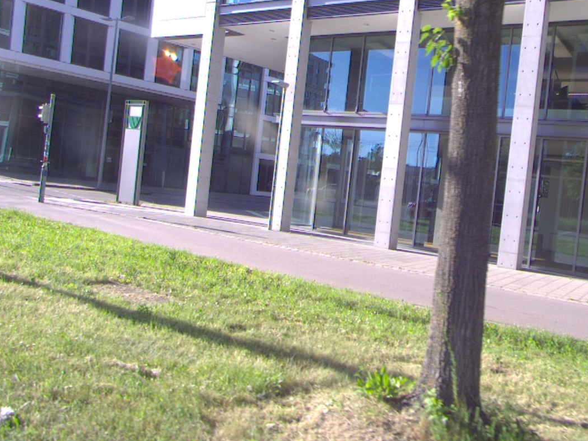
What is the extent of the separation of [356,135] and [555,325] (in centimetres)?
1401

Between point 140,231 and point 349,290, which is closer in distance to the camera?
point 349,290

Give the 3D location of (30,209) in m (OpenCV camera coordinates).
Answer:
(-7.48, -0.32, 17.37)

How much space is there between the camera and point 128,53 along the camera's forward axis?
39.3m

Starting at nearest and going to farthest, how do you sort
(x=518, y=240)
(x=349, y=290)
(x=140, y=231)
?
(x=349, y=290)
(x=518, y=240)
(x=140, y=231)

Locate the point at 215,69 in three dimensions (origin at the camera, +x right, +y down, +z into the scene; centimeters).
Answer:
(-278, -533, 2067)

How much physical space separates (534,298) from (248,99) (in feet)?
141

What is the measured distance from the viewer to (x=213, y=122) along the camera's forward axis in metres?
20.8

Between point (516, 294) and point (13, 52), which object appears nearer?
point (516, 294)

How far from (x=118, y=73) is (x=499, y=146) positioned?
3936 cm

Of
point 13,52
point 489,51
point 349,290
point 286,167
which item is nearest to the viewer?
point 489,51

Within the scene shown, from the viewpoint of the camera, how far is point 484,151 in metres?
2.94

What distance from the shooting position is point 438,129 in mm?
16575

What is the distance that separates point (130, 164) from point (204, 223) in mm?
7146

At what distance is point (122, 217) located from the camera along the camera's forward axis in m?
17.5

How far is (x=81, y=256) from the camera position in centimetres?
868

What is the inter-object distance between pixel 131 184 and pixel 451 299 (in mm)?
17327

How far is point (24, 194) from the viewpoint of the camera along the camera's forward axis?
23212 millimetres

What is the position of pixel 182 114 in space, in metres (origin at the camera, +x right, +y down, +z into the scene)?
(-8.93, -8.42, 47.04)

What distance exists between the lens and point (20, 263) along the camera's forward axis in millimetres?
7450

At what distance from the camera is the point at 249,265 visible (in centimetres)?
1105

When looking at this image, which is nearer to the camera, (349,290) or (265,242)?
(349,290)

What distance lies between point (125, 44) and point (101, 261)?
111ft
